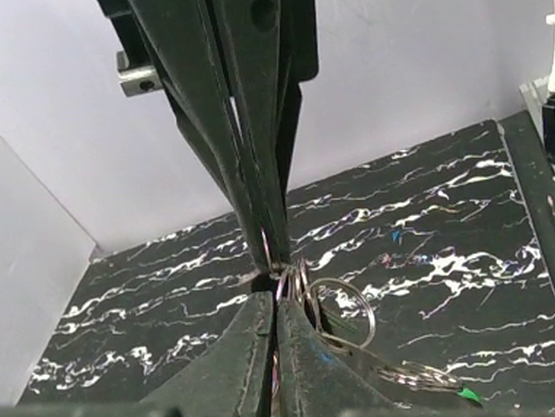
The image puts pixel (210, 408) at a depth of 7.5 cm.
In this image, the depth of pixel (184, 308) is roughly 76.6 cm.
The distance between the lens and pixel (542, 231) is 57.2 cm.
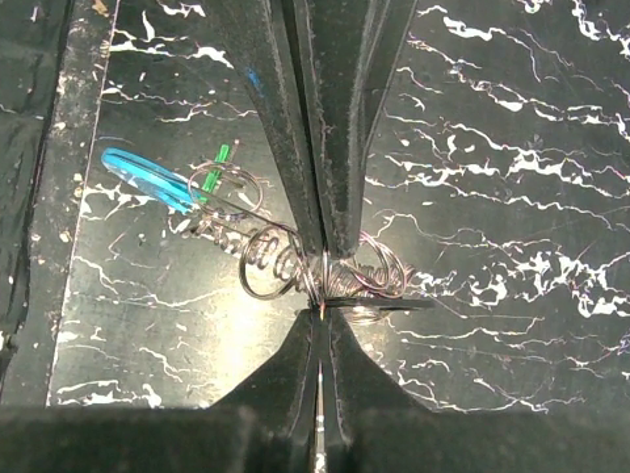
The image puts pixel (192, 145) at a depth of 42.2 cm.
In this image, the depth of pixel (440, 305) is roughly 48.7 cm.
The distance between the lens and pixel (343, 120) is 10.6 cm.
